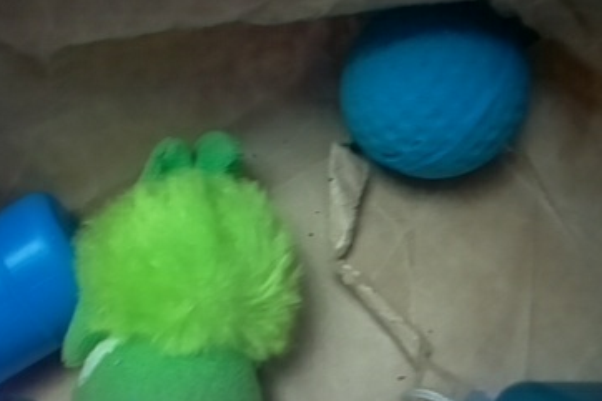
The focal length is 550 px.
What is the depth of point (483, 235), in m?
0.128
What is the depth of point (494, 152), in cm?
11.3
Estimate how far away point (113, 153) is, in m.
0.133
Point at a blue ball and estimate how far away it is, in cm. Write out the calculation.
Position in the image: (436, 79)
Edges: (341, 90), (527, 90)
Size in pixels = 527 − 341 = 186 px
Real size ≈ 3.8 cm
Depth = focal length × real size / size in pixels = 550 × 3.8 / 186 = 11.2 cm
